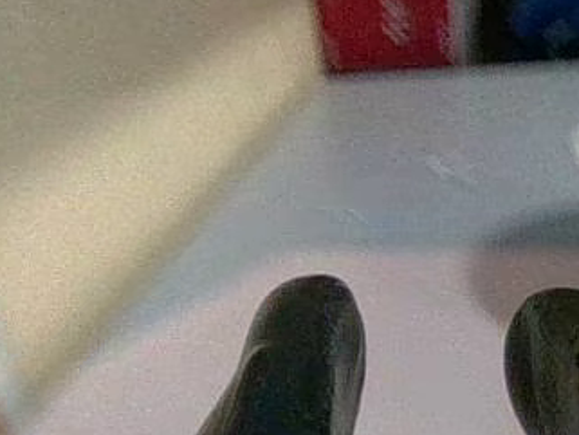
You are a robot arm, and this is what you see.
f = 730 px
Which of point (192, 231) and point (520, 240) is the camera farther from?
Point (192, 231).
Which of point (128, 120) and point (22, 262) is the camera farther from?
Point (128, 120).
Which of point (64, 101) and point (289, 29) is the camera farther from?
Point (289, 29).
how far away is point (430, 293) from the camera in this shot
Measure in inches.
13.9 inches.
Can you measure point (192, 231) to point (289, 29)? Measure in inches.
13.8 inches.
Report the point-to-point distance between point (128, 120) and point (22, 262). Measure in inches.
5.0 inches.
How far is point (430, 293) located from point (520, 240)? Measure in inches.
2.8 inches.
